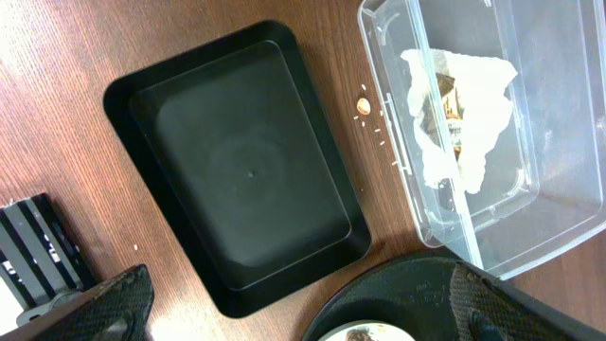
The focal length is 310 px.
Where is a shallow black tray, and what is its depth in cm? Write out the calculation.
Pixel: (215, 114)
Endpoints: (190, 51), (287, 294)
Apparent span = sqrt((287 - 190)^2 + (294 - 51)^2) = 262 px
Actual span: about 28.1 cm
Depth = focal length * actual span / apparent span = 310 * 28.1 / 262 = 33.2 cm
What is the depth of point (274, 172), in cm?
35.3
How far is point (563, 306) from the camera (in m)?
0.497
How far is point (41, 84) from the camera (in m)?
0.289
